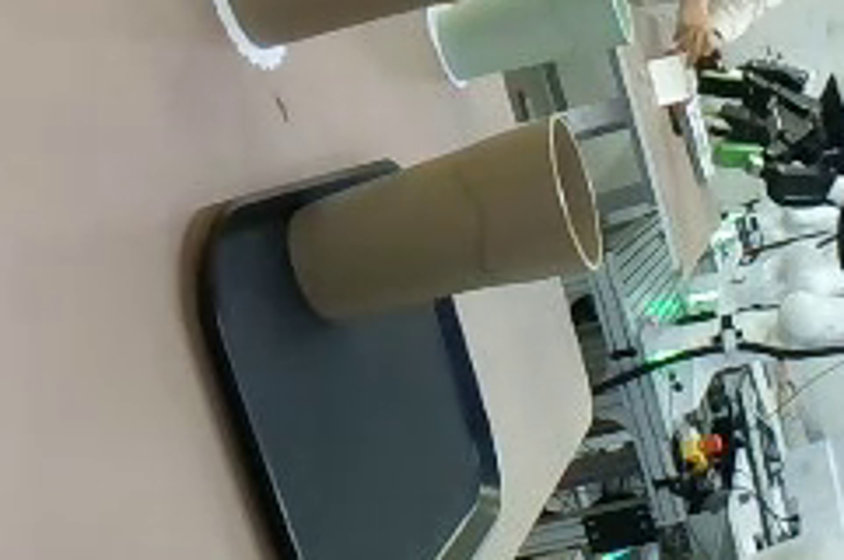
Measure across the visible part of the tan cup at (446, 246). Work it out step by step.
Actual size ≈ 7.0 cm
Edge pixels: (428, 164), (457, 293)
Size in the image = √((457 − 428)² + (293 − 164)²) = 132 px
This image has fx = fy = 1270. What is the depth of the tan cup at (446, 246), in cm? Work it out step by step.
Depth = focal length × actual size ÷ size in the image = 1270 × 7.0 ÷ 132 = 67.3 cm
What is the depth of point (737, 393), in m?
3.102
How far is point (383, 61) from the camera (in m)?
0.903
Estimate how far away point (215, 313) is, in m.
0.567
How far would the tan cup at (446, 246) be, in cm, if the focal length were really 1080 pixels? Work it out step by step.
Depth = focal length × actual size ÷ size in the image = 1080 × 7.0 ÷ 132 = 57.3 cm
